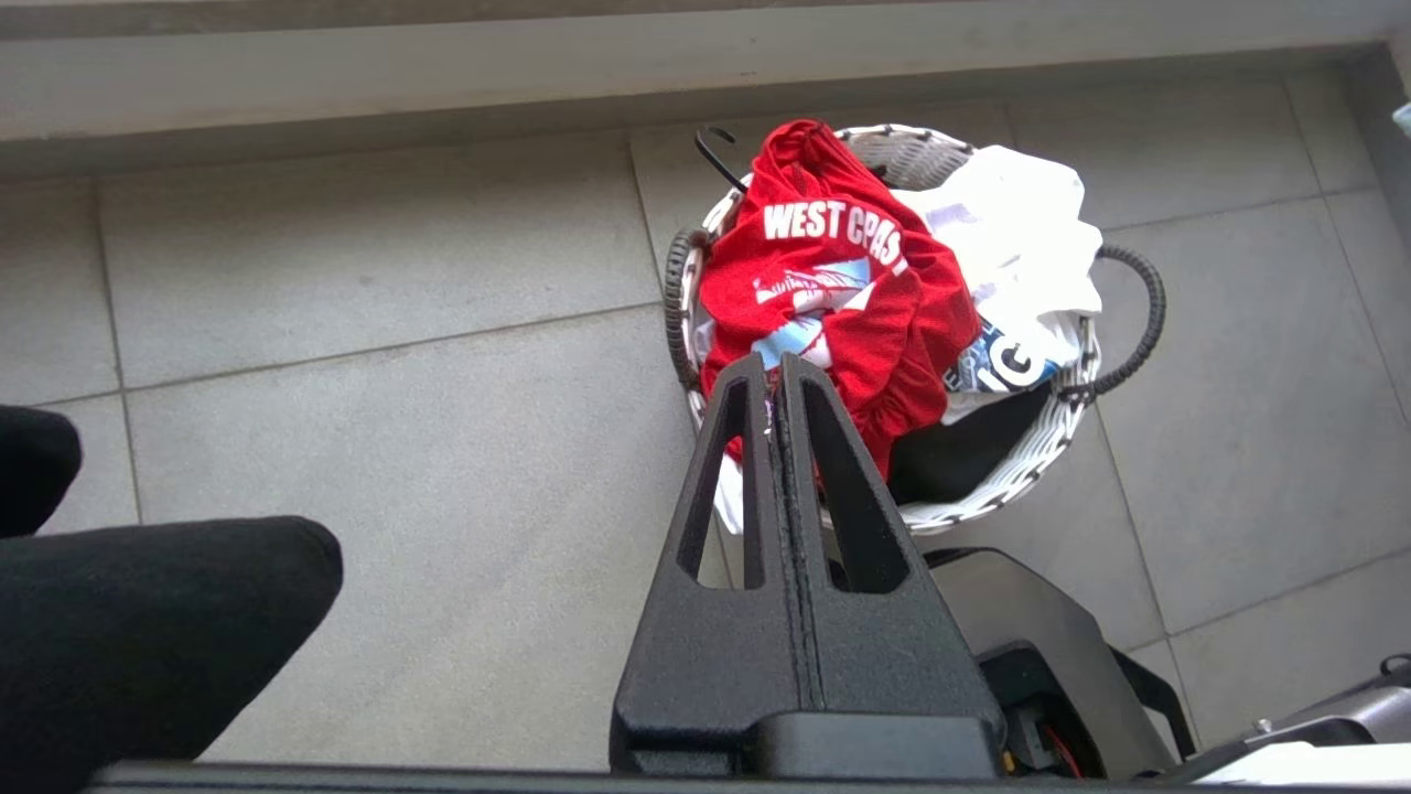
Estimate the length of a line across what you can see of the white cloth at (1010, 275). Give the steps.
Real size ≈ 21.6 cm
Opposite edges: (983, 149), (1034, 385)
Apparent size = √((1034 - 983)² + (385 - 149)²) = 241 px
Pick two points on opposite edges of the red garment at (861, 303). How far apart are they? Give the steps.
Real size ≈ 20.2 cm
Opposite edges: (719, 238), (962, 350)
Apparent size = √((962 - 719)² + (350 - 238)²) = 268 px
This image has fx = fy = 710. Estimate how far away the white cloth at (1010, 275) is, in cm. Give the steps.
Depth = focal length × real size / apparent size = 710 × 21.6 / 241 = 63.6 cm
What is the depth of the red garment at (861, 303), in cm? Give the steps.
Depth = focal length × real size / apparent size = 710 × 20.2 / 268 = 53.5 cm
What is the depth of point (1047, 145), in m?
1.057
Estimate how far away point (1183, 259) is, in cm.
110.0
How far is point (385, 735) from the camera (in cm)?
75.7
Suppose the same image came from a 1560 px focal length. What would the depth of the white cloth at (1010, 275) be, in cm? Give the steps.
Depth = focal length × real size / apparent size = 1560 × 21.6 / 241 = 139.8 cm
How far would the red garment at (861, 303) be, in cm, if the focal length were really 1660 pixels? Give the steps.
Depth = focal length × real size / apparent size = 1660 × 20.2 / 268 = 125.1 cm
